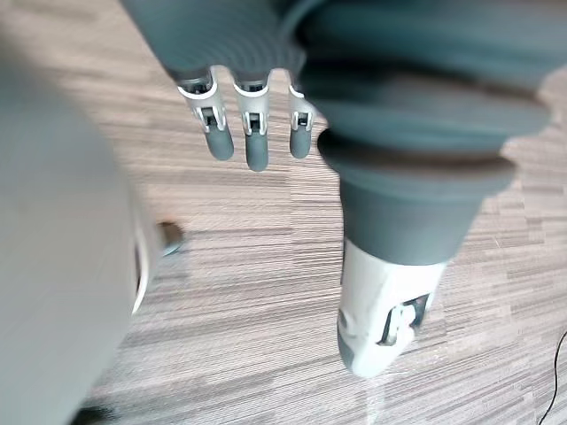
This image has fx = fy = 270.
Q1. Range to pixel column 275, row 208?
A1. ~62.3 cm.

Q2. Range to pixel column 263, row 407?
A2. ~56.8 cm.

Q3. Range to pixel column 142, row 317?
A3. ~49.4 cm.

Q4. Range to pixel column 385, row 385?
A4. ~69.8 cm.

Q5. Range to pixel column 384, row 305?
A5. ~7.8 cm.

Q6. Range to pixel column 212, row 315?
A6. ~54.4 cm.

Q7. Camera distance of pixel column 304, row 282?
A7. ~63.4 cm.

